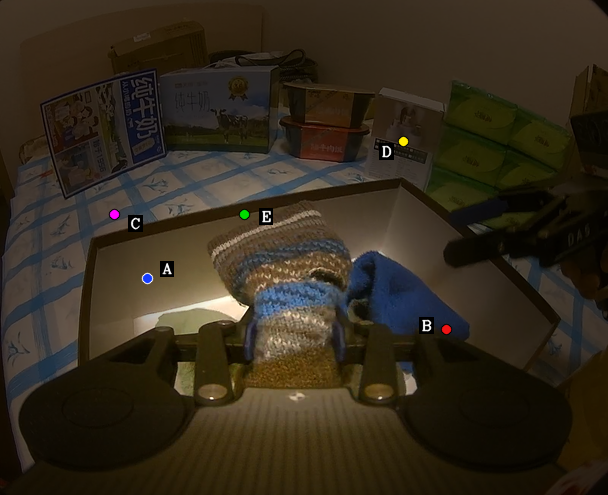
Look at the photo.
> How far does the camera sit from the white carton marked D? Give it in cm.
It's roughly 50.6 centimeters from the lens.
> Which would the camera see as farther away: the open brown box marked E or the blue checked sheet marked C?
The blue checked sheet is the farther one.
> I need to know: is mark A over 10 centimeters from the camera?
Yes.
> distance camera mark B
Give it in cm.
23.4 centimeters or so.
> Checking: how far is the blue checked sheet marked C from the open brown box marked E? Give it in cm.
I'd say 32.6 centimeters.
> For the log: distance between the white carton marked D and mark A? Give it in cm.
Close to 49.6 centimeters.
